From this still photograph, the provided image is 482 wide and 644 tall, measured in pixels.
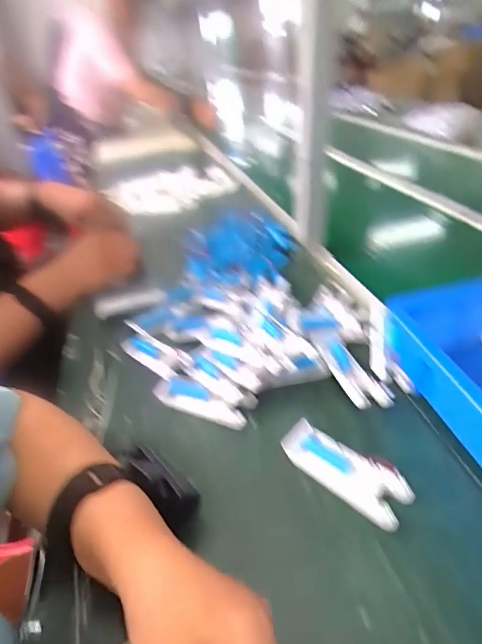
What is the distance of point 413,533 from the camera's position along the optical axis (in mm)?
301

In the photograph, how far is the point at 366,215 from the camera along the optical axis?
138.2cm

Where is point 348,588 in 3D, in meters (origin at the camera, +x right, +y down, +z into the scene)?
(0.078, 0.193, 0.277)

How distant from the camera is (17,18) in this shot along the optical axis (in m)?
1.877

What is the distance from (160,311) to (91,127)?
1636 millimetres

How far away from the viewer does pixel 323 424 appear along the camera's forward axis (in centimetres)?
39.9

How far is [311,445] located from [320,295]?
243 mm

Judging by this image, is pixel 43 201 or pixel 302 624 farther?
pixel 43 201

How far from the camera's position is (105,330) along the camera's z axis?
0.538m

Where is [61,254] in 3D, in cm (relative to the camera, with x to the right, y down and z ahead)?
(-33.5, -12.6, 71.2)

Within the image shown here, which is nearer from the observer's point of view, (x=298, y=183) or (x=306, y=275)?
(x=306, y=275)

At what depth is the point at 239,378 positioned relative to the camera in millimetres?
413

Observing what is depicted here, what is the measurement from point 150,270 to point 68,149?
1378 mm

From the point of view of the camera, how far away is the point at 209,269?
62.6 centimetres

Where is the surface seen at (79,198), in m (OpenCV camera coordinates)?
(-0.323, -0.246, 0.762)

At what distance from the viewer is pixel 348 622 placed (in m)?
0.267

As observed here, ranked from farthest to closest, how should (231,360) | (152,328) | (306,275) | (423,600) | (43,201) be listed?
1. (43,201)
2. (306,275)
3. (152,328)
4. (231,360)
5. (423,600)

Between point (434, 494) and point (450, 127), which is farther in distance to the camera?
point (450, 127)

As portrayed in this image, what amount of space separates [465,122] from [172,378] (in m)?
1.436

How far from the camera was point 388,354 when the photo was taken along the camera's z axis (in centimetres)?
43.0

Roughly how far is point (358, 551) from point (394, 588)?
3.1 centimetres

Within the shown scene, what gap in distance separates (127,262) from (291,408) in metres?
0.426

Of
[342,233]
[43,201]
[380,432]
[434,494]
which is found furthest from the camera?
[342,233]
